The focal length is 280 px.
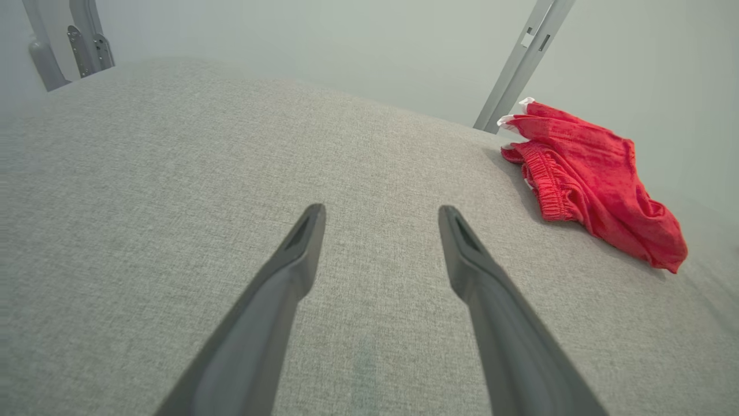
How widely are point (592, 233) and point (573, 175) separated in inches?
2.44

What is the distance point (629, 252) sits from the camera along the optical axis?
26.3 cm

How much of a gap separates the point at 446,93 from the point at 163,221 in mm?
670

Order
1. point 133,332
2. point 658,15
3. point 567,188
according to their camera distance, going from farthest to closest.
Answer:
point 658,15 > point 567,188 > point 133,332

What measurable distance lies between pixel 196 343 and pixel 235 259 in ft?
0.162

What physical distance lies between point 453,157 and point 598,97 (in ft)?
2.003

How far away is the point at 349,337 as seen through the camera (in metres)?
0.155

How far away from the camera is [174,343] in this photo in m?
0.134

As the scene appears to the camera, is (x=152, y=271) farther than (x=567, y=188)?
No

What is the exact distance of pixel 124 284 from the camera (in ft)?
0.479

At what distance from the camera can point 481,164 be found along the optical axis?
32.8 cm

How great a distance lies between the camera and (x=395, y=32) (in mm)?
622

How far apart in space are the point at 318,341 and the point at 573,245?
0.796ft

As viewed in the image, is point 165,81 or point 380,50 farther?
point 380,50

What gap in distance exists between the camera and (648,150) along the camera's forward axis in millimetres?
735

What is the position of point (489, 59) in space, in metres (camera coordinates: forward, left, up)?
(0.639, -0.274, 0.316)

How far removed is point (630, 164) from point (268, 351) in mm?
338

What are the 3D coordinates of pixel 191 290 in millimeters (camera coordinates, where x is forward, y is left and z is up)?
(152, 99, -52)

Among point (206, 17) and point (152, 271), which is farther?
point (206, 17)

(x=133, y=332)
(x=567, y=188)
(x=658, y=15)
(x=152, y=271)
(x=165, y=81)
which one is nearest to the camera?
(x=133, y=332)

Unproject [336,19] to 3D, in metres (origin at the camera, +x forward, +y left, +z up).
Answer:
(0.616, 0.075, 0.393)

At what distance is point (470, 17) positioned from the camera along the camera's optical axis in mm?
590

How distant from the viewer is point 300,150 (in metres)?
0.262
